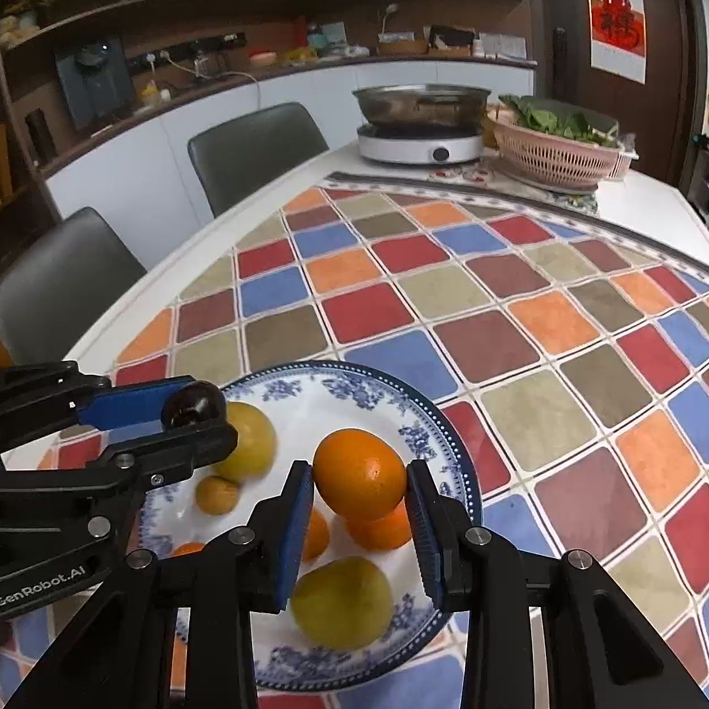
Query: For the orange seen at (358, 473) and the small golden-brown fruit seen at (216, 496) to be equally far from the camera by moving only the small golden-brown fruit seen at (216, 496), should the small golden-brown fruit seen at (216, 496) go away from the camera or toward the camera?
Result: toward the camera
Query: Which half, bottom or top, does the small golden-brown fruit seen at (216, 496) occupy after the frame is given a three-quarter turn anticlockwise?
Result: top
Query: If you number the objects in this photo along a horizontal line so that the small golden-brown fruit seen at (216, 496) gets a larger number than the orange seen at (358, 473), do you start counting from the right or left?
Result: right
